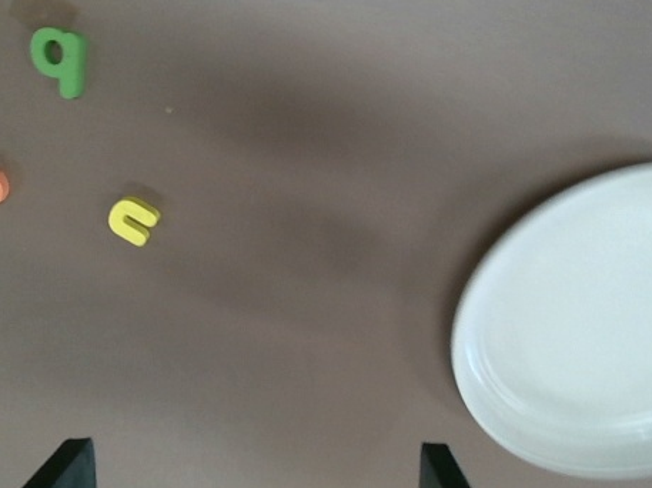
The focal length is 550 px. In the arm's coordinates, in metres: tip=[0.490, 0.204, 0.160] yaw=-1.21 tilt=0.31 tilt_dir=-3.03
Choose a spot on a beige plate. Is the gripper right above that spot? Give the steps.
Beige plate: pixel (618, 324)
Spot straight below the gripper: (298, 242)
Offset right in the image ≈ 0.186 m
Offset up in the image ≈ -0.046 m
Image right, in the arm's axes = (cos(yaw), sin(yaw)) = (cos(-1.21), sin(-1.21)) = (0.353, -0.936)
Image up, in the arm's axes = (-sin(yaw), cos(yaw)) = (0.936, 0.353)
Move = offset right · image right + offset up · image up = 0.186 · (0.353, -0.936) + (-0.046) · (0.936, 0.353) = (0.023, -0.190) m
Goal = tip + move = (0.490, 0.204) + (0.023, -0.190) = (0.513, 0.014) m
Distance to move = √(0.023² + (-0.190)²) = 0.191 m
Lined up (within 0.02 m)? 0.191 ≥ 0.02, so no
